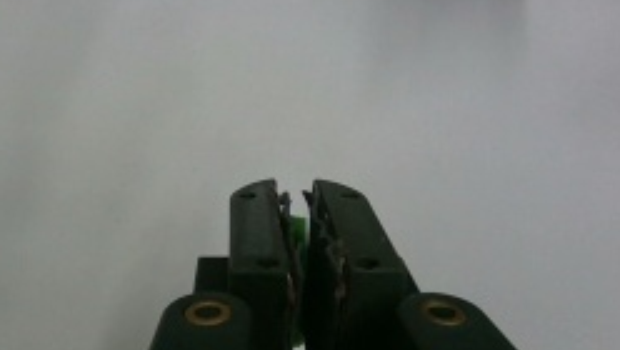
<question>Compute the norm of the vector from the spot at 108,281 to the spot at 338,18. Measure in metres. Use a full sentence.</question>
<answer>The spot at 338,18 lies at a distance from the spot at 108,281 of about 0.142 m.</answer>
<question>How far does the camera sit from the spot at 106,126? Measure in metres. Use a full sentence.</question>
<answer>Measured from the camera, the spot at 106,126 is 0.191 m away.</answer>
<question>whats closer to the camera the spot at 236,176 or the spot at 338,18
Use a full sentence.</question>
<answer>Of the spot at 338,18 and the spot at 236,176, the one nearer the lens is the spot at 236,176.</answer>
